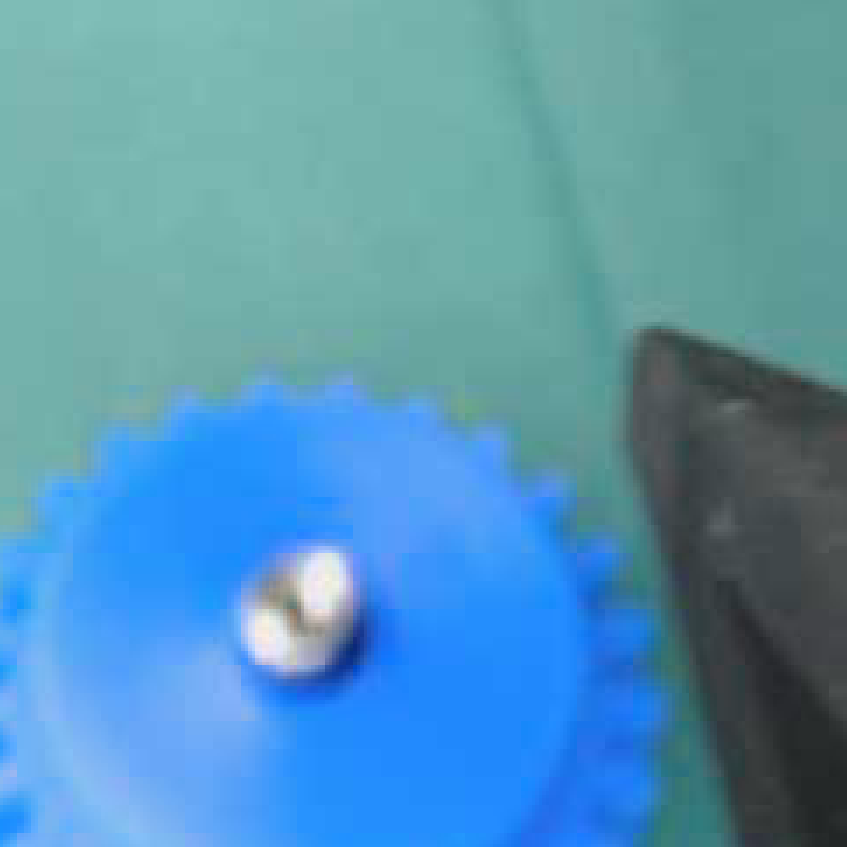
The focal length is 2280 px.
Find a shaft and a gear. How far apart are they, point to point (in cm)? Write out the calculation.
Shaft: pixel (299, 610), depth: about 23.8 cm
Gear: pixel (299, 834), depth: about 23.0 cm
Difference in the image plane: about 2.2 cm
Depth difference = 23.8 - 23.0 = 0.8 cm
Total distance = sqrt(difference in the image plane^2 + depth difference^2) = sqrt(2.2^2 + 0.8^2) = 2.3 cm
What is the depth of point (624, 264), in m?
0.317
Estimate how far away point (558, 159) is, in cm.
32.7
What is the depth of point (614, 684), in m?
0.253
